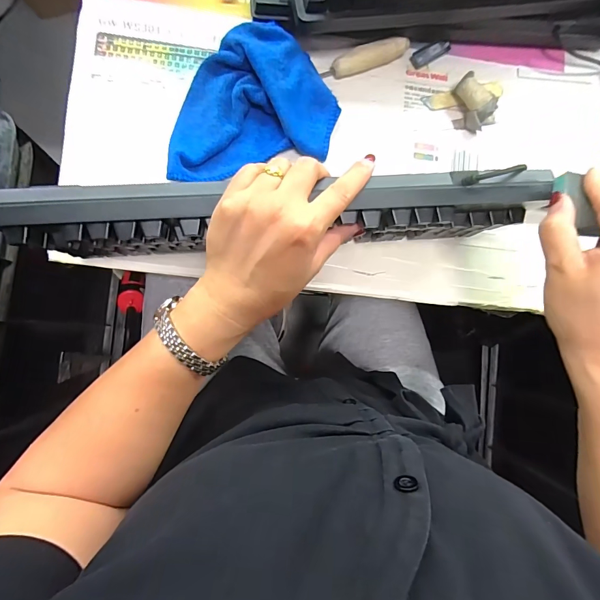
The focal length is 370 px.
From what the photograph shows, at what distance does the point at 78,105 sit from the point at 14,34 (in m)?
1.110

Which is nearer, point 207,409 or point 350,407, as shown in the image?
point 350,407

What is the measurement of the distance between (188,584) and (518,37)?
0.613 m

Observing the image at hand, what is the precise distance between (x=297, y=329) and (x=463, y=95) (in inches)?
30.25

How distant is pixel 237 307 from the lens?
265 mm

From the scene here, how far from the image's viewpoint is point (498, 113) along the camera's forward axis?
0.450 m

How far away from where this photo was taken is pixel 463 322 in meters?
0.686

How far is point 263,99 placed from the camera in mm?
395

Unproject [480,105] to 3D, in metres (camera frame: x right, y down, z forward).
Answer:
(0.208, -0.223, 0.420)

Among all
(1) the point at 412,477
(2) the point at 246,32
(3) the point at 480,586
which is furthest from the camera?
(2) the point at 246,32

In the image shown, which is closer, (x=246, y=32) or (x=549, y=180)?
(x=549, y=180)

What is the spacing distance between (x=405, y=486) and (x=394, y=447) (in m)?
0.037

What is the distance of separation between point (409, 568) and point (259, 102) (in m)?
0.415

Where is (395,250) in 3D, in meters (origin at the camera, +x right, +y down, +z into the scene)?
(0.111, -0.057, 0.424)

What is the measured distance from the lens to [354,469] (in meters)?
0.210

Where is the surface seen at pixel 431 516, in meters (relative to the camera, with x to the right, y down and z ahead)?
(0.064, 0.106, 0.179)

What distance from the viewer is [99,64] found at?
15.86 inches

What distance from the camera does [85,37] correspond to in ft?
1.312

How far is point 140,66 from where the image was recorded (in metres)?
0.411

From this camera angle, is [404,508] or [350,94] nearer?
[404,508]

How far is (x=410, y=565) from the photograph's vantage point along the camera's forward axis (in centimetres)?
15.2

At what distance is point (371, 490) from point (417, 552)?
38mm

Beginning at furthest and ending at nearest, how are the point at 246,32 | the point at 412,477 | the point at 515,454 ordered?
the point at 515,454 > the point at 246,32 > the point at 412,477
